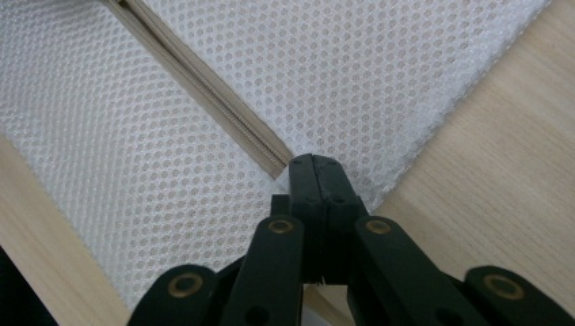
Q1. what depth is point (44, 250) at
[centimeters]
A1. 12.9 cm.

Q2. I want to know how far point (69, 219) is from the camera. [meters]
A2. 0.129 m.

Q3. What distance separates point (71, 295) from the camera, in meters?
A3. 0.125 m.

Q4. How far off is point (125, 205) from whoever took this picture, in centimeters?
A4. 12.4 cm.

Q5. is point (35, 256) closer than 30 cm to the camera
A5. Yes.

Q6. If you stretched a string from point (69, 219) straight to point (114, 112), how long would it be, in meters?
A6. 0.051 m.

